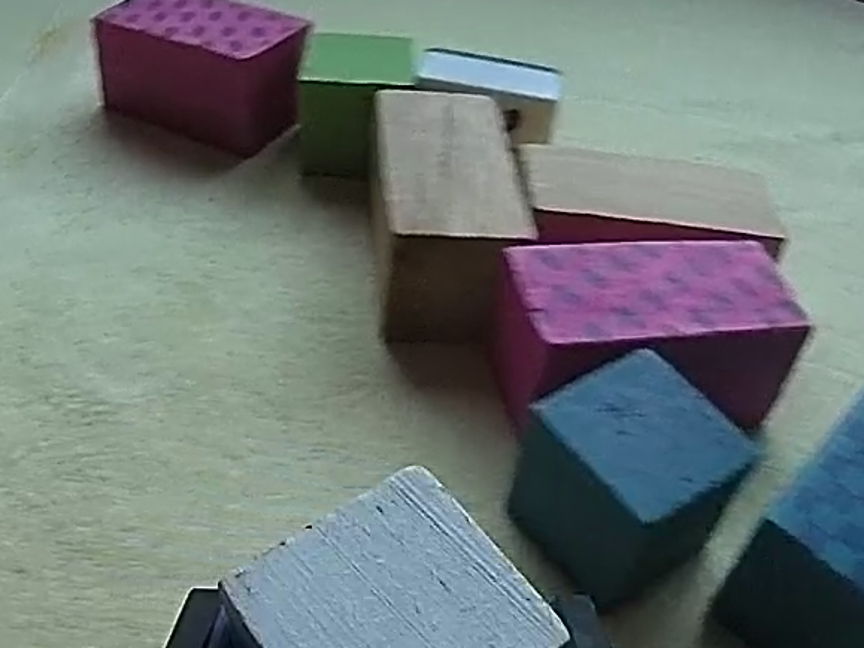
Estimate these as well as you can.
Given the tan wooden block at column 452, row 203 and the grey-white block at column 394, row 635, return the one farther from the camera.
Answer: tan wooden block
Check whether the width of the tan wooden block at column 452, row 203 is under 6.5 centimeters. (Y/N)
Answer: Y
